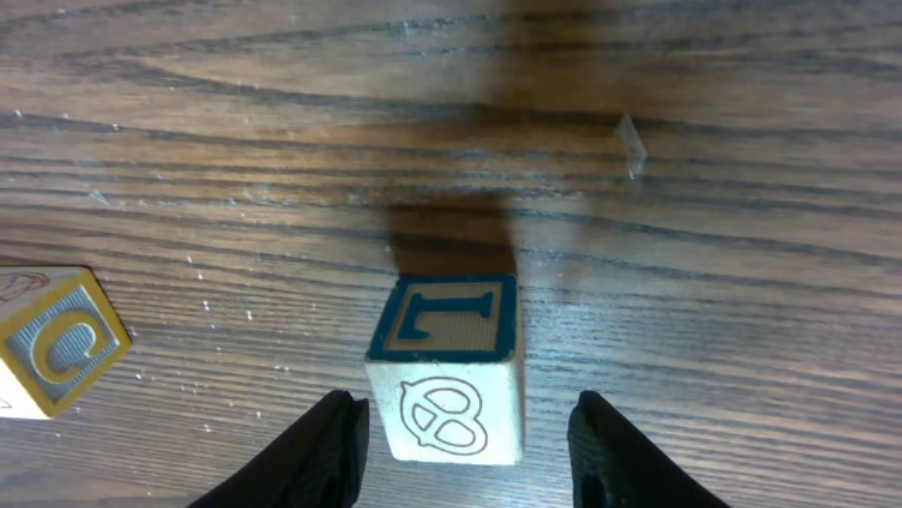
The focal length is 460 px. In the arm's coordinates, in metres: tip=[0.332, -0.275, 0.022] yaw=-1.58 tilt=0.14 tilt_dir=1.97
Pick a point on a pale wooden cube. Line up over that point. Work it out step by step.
Pale wooden cube: pixel (446, 347)
Going straight down, the gripper lands at: (448, 417)
Error right in the image ≈ 0.000 m
Error up in the image ≈ 0.017 m
Image right, in the arm's axes = (cos(yaw), sin(yaw)) = (cos(-1.58), sin(-1.58)) = (-0.009, -1.000)
Image up, in the arm's axes = (-sin(yaw), cos(yaw)) = (1.000, -0.009)
Move = error right × image right + error up × image up = 0.000 × (-0.009, -1.000) + 0.017 × (1.000, -0.009) = (0.017, 0.000) m
Goal = tip + move = (0.332, -0.275) + (0.017, 0.000) = (0.349, -0.275) m
Distance to move = √(0.017² + 0.000²) = 0.017 m
Lined up to begin with (within 0.02 m)? 0.017 < 0.02, so yes
